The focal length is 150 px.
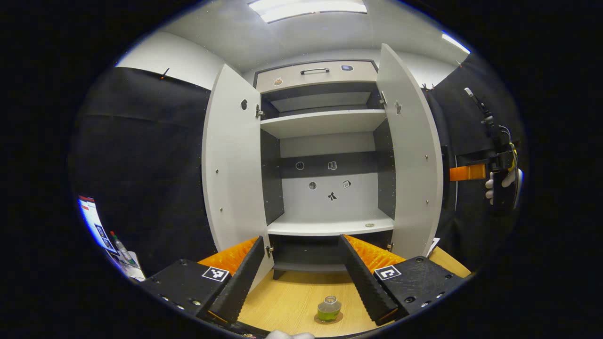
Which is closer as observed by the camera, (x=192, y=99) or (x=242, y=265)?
(x=242, y=265)

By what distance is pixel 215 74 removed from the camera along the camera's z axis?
111.0 cm

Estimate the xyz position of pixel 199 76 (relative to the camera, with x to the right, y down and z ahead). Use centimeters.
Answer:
(-103.7, -107.8, 91.9)

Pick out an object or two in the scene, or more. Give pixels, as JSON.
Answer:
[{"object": "round coaster", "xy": [338, 319]}]

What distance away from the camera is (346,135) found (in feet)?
2.285

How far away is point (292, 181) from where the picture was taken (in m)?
0.745

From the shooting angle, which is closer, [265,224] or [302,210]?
[265,224]

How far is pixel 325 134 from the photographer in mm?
713

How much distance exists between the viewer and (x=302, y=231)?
1.576 ft

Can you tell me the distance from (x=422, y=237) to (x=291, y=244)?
2.078 ft

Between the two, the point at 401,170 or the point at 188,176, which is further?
the point at 188,176

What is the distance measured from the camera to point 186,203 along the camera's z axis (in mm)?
684

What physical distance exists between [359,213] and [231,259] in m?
0.644

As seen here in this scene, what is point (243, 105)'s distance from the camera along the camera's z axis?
396 mm

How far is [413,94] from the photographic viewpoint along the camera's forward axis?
22.5 cm

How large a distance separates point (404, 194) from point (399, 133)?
0.198 m

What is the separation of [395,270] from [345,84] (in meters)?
0.594

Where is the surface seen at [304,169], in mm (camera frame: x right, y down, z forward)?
(-1, -16, 734)
